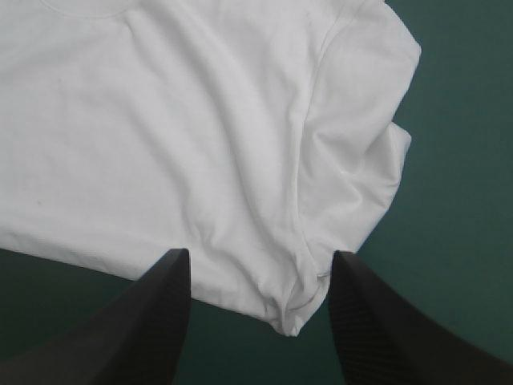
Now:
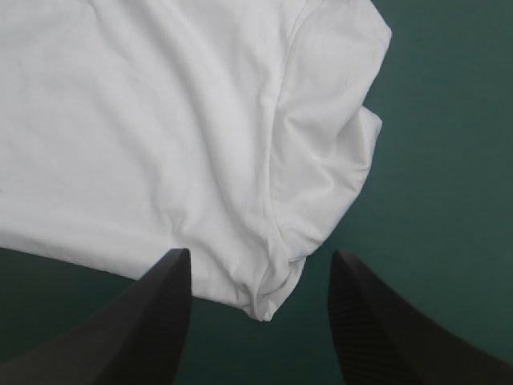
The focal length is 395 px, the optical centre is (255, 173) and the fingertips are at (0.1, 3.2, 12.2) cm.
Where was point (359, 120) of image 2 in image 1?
[388, 136]
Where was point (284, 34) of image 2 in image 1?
[313, 51]
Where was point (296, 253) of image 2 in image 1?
[325, 268]
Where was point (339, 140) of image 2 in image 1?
[367, 156]
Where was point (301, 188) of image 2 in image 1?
[329, 202]
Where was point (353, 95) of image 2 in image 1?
[382, 111]
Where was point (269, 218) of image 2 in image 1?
[297, 232]
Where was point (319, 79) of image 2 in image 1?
[348, 96]
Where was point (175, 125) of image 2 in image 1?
[205, 140]
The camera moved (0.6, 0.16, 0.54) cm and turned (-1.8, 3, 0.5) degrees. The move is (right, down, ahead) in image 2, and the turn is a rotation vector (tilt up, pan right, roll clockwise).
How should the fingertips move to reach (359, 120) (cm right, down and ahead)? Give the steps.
Same point in image 1: (388, 136)
Lens distortion: small
Corrected for the turn = (388, 136) rotated by (1.8, -3, -0.5) degrees = (365, 123)
Parallax in x = 365 - 359 = 6 px, too small to triangulate
Depth ≈ 29.5 cm
Right of the camera = (x - centre x) × depth / focal length = (359 - 255) × 29.5 / 395 = 7.8 cm
Down from the camera = (y - centre y) × depth / focal length = (120 - 173) × 29.5 / 395 = -4.0 cm
Offset = (right, down, depth) - fingertips = (7.8, -4.0, 29.5) - (0.1, 3.2, 12.2) = (7.7, -7.2, 17.3) cm
If I closed now, would that point be between the fingertips? no
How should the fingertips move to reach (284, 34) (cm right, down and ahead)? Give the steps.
Same point in image 1: (313, 51)
Lens distortion: small
Corrected for the turn = (313, 51) rotated by (1.8, -3, -0.5) degrees = (291, 38)
Parallax in x = 291 - 284 = 7 px, too small to triangulate
Depth ≈ 31.6 cm
Right of the camera = (x - centre x) × depth / focal length = (284 - 255) × 31.6 / 395 = 2.3 cm
Down from the camera = (y - centre y) × depth / focal length = (34 - 173) × 31.6 / 395 = -11.1 cm
Offset = (right, down, depth) - fingertips = (2.3, -11.1, 31.6) - (0.1, 3.2, 12.2) = (2.2, -14.3, 19.4) cm
If I closed now, would that point be between the fingertips? no
